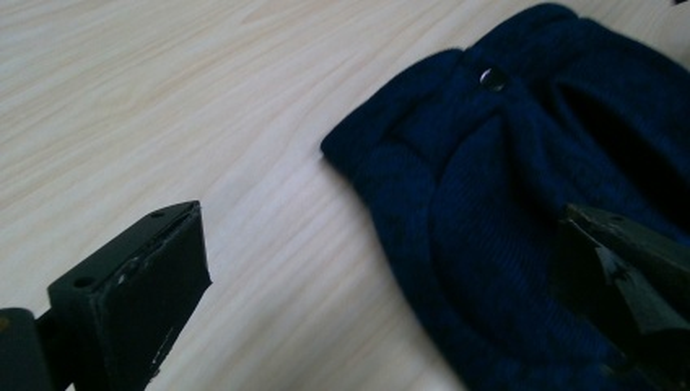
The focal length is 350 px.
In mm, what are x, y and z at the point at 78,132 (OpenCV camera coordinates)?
(-119, -28, 156)

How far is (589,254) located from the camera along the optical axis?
74mm

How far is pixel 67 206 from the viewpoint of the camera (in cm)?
14.2

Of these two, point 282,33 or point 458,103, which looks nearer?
point 458,103

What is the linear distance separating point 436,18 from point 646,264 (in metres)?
0.195

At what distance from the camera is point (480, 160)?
0.154 m

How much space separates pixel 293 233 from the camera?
14.8 cm

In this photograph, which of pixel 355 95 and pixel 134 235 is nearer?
pixel 134 235

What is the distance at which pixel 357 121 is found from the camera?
0.162 m

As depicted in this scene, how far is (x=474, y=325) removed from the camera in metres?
0.130

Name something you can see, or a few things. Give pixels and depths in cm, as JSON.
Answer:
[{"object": "metal snap", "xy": [492, 79], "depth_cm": 17.4}]

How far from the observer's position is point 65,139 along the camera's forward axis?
0.154m

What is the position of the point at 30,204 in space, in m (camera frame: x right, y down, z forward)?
(-0.126, 0.003, 0.140)

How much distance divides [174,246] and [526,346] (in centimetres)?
12.1

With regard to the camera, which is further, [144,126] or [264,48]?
[264,48]

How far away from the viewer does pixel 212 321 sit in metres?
0.130

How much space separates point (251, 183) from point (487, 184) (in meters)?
0.101

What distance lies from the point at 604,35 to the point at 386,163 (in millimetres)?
142
